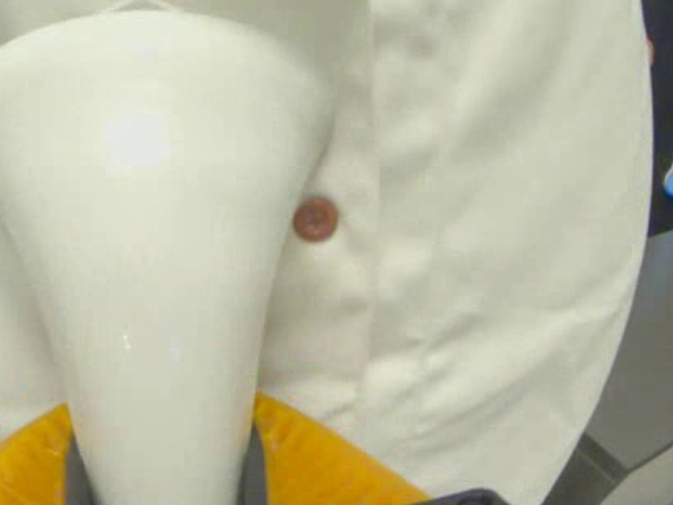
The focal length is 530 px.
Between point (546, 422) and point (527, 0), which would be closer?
point (527, 0)

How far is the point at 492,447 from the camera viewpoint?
236 millimetres

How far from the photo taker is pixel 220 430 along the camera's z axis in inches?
4.14

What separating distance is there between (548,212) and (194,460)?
0.168 meters

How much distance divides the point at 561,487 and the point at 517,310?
18.2 cm

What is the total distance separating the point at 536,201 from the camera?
202 mm

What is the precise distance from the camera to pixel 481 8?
17.0 cm

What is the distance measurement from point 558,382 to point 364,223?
0.147m

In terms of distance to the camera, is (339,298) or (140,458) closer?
(140,458)

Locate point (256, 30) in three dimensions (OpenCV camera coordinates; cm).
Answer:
(-2.0, -7.3, 14.1)

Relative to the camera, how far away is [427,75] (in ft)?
0.556

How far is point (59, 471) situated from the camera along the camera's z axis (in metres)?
0.095

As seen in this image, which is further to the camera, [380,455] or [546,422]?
[546,422]

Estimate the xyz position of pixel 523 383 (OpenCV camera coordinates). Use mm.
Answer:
(89, 69, 229)

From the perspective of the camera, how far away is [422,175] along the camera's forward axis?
18.0 cm

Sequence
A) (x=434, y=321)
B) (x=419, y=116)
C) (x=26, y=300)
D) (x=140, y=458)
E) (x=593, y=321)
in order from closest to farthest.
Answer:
(x=140, y=458), (x=26, y=300), (x=419, y=116), (x=434, y=321), (x=593, y=321)

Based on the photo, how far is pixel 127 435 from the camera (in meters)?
0.097

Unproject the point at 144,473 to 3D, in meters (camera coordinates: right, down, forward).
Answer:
(-0.035, 0.054, 0.097)

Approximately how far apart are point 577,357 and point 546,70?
14.8 centimetres

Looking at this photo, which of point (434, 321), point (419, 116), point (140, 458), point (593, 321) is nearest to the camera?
point (140, 458)

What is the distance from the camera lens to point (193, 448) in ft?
0.331

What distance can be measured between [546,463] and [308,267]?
204 mm

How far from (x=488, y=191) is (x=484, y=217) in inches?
0.43
